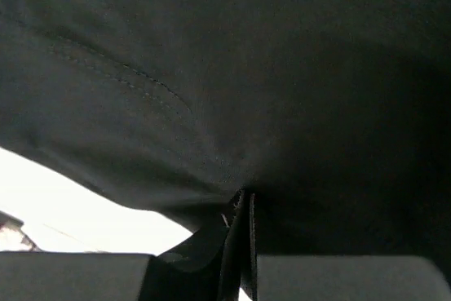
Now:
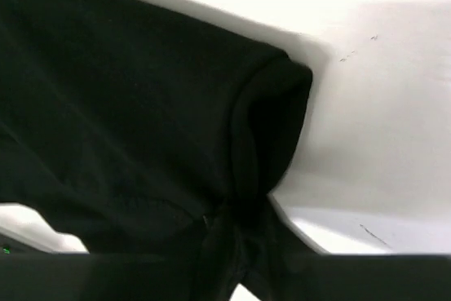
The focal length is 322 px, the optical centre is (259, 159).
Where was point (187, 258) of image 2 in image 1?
on the gripper
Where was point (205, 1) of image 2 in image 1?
out of view
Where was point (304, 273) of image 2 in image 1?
on the gripper
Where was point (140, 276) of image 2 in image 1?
on the gripper
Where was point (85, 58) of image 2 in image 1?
out of view
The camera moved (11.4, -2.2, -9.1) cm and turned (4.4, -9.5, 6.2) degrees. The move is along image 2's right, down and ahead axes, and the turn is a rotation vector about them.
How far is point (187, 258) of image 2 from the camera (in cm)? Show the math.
Match in image 1: it moves with the camera, so can't triangulate
Depth by eye ~ 7.4 cm
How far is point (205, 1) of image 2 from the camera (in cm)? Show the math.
Match in image 1: out of view, so can't triangulate
Depth by eye ~ 9.0 cm
